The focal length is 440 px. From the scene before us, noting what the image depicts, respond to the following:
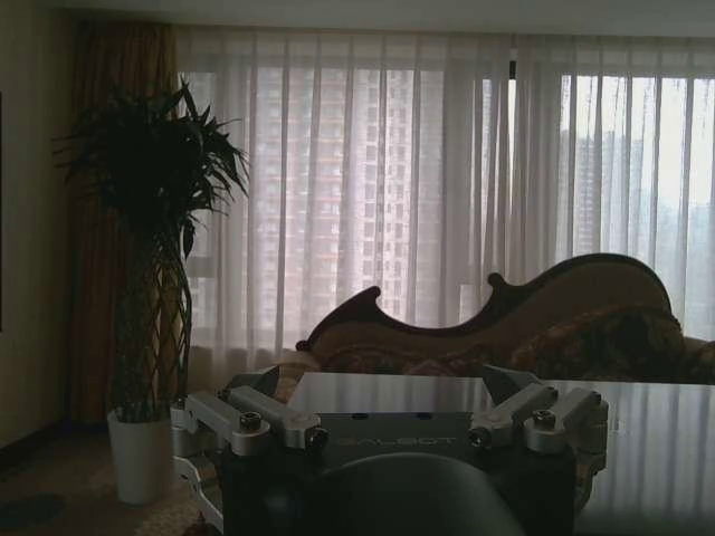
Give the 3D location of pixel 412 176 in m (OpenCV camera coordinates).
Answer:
(0.316, -0.559, 2.551)

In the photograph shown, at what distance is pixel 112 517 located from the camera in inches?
66.24

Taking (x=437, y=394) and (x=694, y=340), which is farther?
(x=694, y=340)

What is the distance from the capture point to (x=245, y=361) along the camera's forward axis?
258.6 centimetres

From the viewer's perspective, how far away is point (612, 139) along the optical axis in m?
2.567

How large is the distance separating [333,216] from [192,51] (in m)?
1.259

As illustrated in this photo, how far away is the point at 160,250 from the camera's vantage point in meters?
1.920

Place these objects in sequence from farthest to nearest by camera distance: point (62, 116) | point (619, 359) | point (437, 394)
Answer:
point (62, 116) → point (619, 359) → point (437, 394)

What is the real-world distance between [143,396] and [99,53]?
186.3 centimetres

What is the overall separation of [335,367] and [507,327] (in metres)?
0.792

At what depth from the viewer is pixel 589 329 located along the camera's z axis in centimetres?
172.3

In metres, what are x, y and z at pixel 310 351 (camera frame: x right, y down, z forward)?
(-0.212, 0.343, 1.949)

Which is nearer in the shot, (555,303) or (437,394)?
(437,394)

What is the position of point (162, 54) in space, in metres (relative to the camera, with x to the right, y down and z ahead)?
(-1.074, -1.206, 2.404)

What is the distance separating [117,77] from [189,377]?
1.716m

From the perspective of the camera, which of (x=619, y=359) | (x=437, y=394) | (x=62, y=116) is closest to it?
(x=437, y=394)

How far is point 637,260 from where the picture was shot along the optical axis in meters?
1.947

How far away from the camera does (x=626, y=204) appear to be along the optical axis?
2566 mm

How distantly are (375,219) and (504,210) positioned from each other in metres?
0.752

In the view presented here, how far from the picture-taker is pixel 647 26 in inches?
90.23

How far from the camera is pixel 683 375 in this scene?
1.627m

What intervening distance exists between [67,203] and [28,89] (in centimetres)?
58.1
